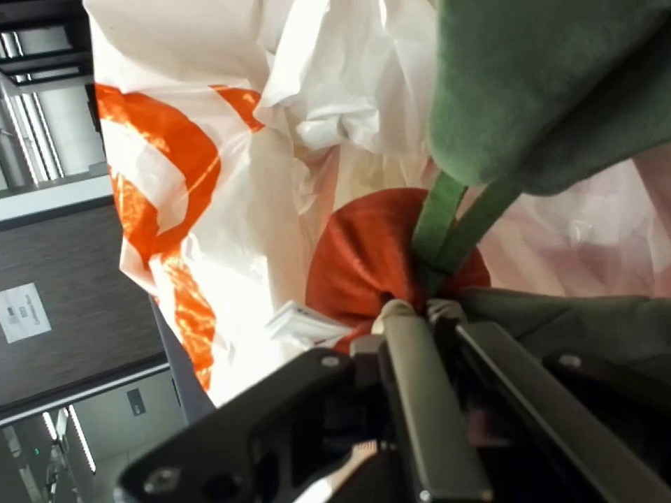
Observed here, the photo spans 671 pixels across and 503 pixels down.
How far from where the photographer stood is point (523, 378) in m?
0.11

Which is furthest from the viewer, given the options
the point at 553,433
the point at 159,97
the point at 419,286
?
the point at 159,97

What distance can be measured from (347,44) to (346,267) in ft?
0.31

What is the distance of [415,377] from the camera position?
0.10m

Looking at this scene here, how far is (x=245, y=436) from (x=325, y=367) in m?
0.03

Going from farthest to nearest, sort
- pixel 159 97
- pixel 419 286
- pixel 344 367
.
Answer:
pixel 159 97 → pixel 419 286 → pixel 344 367

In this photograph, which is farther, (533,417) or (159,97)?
(159,97)

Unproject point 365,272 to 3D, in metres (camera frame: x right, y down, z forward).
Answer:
(0.009, 0.007, 0.162)

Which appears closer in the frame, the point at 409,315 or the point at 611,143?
the point at 611,143

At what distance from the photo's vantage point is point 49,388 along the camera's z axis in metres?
2.30

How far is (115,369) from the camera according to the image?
2.37 meters

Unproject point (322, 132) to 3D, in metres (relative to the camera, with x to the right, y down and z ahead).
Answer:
(-0.006, -0.050, 0.215)

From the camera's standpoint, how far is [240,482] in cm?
8.1

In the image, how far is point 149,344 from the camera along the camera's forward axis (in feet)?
7.97

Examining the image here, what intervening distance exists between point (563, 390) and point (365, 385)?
4.2 centimetres

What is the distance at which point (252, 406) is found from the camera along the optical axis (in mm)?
98

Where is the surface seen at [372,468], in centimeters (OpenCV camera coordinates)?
(0.6, 3.8, 8.9)

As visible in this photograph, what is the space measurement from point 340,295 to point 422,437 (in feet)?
0.28

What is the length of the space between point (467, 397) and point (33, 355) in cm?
264.3

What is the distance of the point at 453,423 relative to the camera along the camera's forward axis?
91mm

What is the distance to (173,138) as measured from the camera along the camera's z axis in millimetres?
222

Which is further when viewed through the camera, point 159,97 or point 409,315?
point 159,97

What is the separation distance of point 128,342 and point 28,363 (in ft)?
1.44
